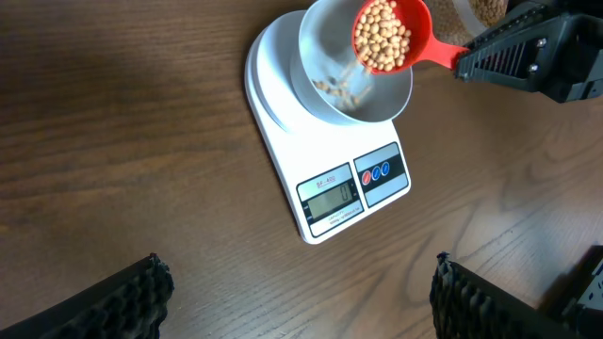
I need the approach-axis distance from the fingertips to the scale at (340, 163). Answer in mm. Format: JSON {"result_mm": 214}
Distance the end effector must still advance to draw level with the button at (367, 173) (mm)? Format: JSON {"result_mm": 225}
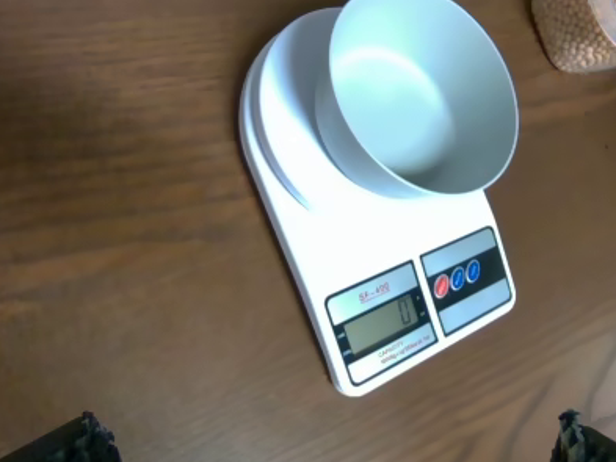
I need the approach-axis distance from the fingertips to the display. Answer in mm. Format: JSON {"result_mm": 190}
Distance the end effector must still advance to draw level with the button at (444, 279) (mm)? Format: JSON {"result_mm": 225}
